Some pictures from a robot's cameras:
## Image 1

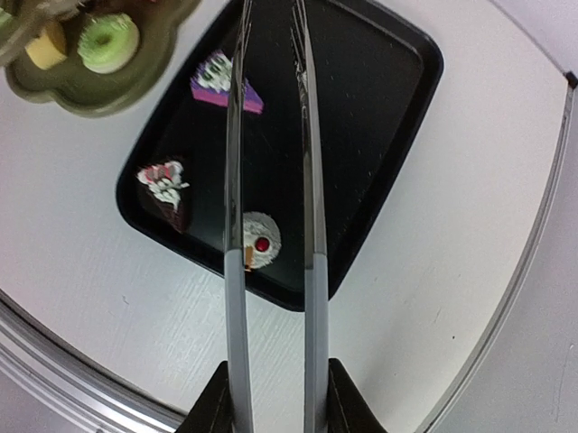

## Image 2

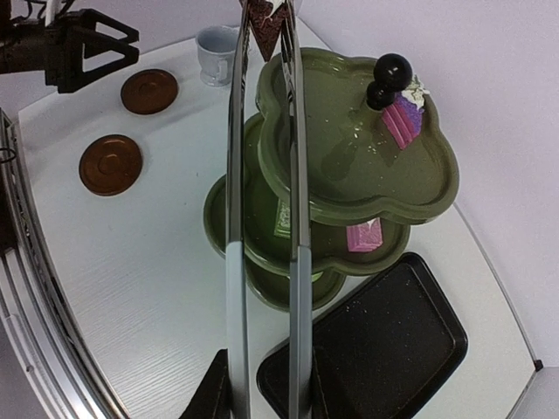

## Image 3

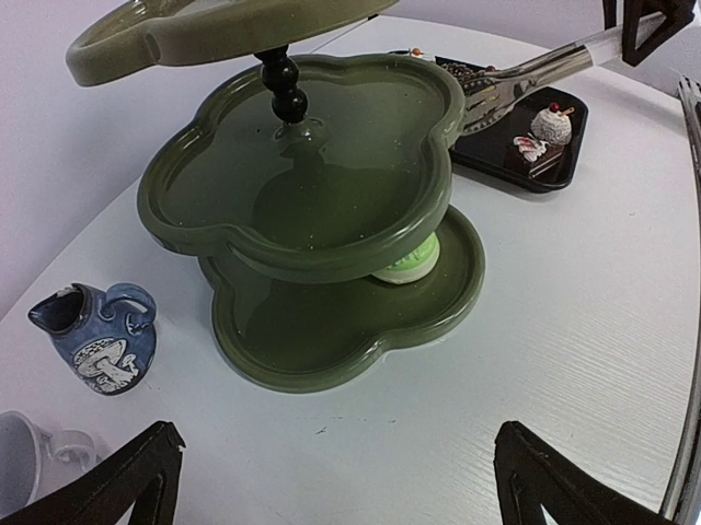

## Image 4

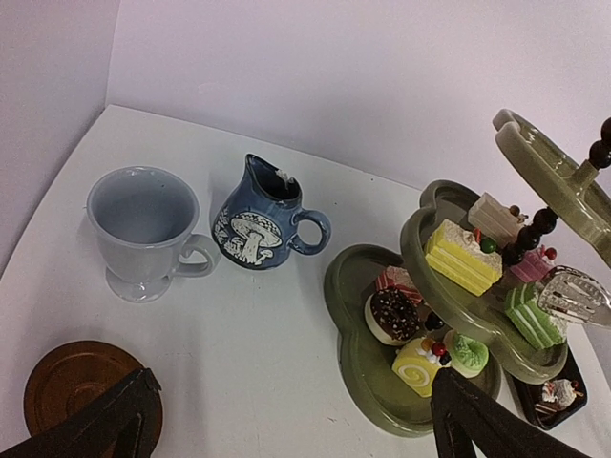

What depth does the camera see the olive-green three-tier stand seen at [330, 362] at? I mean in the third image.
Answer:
about 28.1 centimeters
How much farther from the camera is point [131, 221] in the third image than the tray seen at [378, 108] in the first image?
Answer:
11.9 centimeters
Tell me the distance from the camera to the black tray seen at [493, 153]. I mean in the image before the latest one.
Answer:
about 41.0 centimeters
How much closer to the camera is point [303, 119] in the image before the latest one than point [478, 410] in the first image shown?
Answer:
8.7 centimeters
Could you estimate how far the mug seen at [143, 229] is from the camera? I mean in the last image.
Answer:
about 26.8 centimeters
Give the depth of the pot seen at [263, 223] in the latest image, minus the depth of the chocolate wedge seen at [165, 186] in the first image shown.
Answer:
5.3 centimeters
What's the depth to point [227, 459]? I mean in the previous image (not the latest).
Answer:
about 24.7 centimeters
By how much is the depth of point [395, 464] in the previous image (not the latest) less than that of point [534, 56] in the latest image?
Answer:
23.2 centimeters
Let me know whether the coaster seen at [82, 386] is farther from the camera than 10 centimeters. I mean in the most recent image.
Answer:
yes
